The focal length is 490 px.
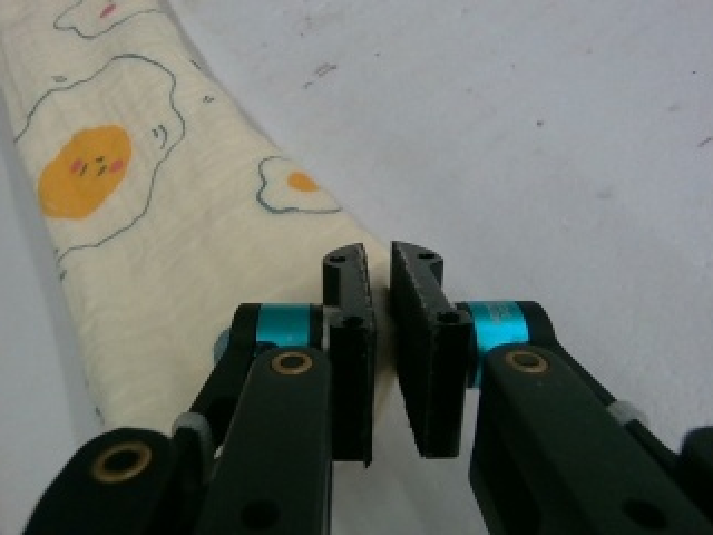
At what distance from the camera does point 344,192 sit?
0.501ft

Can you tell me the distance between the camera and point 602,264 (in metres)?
0.13

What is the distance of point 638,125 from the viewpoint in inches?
5.68

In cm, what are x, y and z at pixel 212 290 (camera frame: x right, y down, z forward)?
(-3.8, 0.6, 12.6)

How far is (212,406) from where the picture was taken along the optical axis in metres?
0.07

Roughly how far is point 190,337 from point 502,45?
0.465ft

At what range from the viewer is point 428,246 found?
13.8 cm

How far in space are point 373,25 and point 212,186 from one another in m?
0.10

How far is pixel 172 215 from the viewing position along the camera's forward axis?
0.491 feet

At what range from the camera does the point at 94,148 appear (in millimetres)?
175

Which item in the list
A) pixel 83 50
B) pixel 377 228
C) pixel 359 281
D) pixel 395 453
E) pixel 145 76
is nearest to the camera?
pixel 359 281

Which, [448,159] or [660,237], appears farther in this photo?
[448,159]

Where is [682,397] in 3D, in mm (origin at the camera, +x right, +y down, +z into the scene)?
(71, 28, 109)

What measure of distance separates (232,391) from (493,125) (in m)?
0.12

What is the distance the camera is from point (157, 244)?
14.5 cm

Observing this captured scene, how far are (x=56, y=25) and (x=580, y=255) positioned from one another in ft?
0.81

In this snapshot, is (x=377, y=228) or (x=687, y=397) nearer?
(x=687, y=397)
